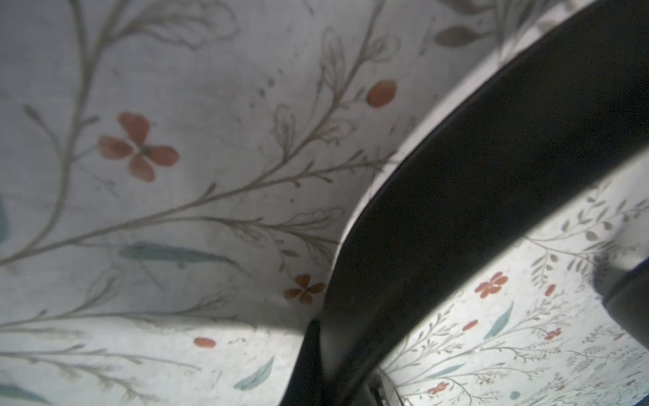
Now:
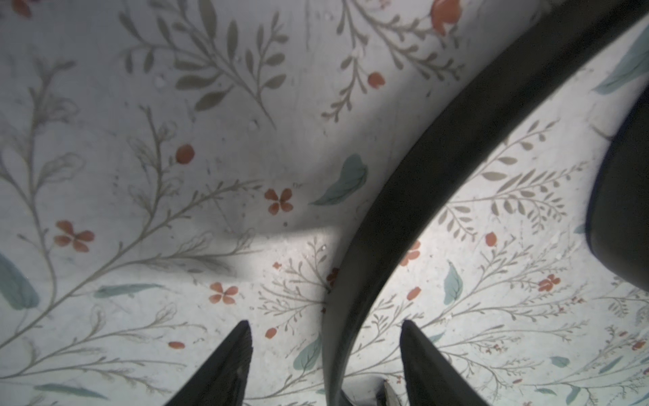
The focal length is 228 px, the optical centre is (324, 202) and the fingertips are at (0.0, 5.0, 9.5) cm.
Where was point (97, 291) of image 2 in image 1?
[128, 247]
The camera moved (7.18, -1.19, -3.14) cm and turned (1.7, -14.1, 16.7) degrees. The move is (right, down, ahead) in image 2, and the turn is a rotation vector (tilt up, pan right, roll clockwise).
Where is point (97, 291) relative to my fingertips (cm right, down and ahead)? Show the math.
In image 1: (128, 247)
Lens distortion: small
Corrected for the turn = (128, 247) rotated by (-1.7, 14.1, -16.7) degrees = (226, 287)
Shift in x = 226 − 97 = 129 px
Pixels from centre = 226 − 324 = -98 px
Depth = (focal length × move right − pixels from centre × move ahead) ÷ shift = (228 × 7.18 − (-98) × (-3.14)) ÷ 129 = (1637.04 − 307.72) ÷ 129 = 1329.32 ÷ 129 = 10.3 cm
Right of the camera ≈ -10.3 cm
Down from the camera ≈ 3.8 cm
From the fingertips = (right, down, depth) − fingertips = (-10.3, 3.8, 10.3) − (0.0, 5.0, 9.5) = (-10.3, -1.2, 0.8) cm
Would closing now pinch that exact spot? no
